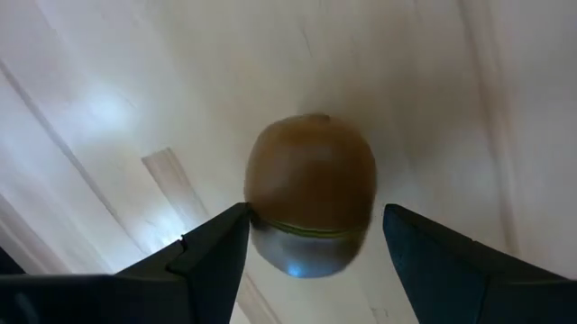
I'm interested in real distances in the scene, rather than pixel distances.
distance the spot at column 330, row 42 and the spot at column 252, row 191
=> ~3.0 in
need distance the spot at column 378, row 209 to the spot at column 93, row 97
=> ~7.3 in
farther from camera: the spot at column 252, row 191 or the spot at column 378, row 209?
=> The spot at column 378, row 209
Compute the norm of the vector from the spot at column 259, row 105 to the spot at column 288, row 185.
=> ~2.4 in
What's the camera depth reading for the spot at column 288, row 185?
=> ~4.2 in
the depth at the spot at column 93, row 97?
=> ~7.2 in
